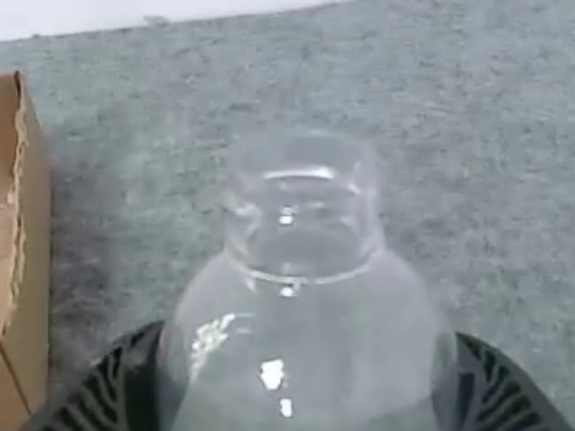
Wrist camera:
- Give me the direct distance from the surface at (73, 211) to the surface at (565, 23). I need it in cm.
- My estimate is 32.9 cm.
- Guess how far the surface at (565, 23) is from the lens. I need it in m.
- The surface at (565, 23) sits about 0.511 m away.
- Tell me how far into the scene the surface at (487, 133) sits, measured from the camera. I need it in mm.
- Estimated at 437 mm.
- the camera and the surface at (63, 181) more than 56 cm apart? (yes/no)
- No.
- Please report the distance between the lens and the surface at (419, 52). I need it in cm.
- About 50.1 cm.
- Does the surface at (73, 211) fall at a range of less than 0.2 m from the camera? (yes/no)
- No.
